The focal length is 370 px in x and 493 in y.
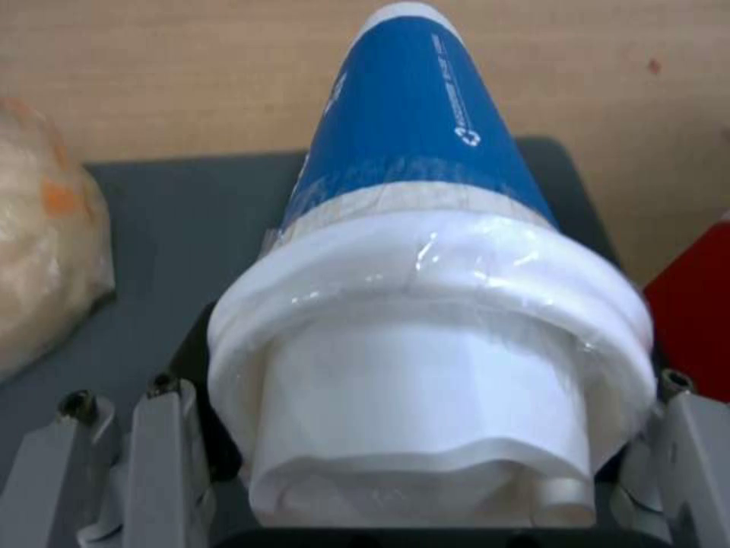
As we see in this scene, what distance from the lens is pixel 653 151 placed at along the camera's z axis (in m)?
0.235

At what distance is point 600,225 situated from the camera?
0.658 ft

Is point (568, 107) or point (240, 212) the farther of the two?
point (568, 107)

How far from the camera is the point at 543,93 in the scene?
0.251 metres

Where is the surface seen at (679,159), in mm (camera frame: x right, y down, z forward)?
(198, -55, 234)

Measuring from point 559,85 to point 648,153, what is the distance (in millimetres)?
65

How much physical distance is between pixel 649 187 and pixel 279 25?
250 millimetres

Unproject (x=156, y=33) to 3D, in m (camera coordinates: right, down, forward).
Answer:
(-0.138, -0.119, 0.242)

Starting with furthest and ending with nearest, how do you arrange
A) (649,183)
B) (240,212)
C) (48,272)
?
(649,183), (240,212), (48,272)

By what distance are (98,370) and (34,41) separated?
0.185 m

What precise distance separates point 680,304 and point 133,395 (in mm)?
223

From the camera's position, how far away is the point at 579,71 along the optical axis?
26.7cm

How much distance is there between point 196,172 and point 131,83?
73mm

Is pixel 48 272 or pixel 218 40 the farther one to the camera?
pixel 218 40

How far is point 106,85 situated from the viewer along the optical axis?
21.6 centimetres

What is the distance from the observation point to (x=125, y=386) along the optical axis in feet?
0.474

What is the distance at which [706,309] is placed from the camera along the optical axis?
0.472ft

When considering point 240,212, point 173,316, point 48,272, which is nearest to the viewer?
point 48,272

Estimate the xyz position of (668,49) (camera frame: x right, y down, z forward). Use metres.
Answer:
(0.237, -0.132, 0.290)

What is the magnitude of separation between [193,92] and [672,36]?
0.365 meters

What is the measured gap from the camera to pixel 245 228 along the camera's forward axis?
181 millimetres

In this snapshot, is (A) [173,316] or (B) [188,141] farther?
(B) [188,141]

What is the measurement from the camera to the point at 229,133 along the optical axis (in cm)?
20.8
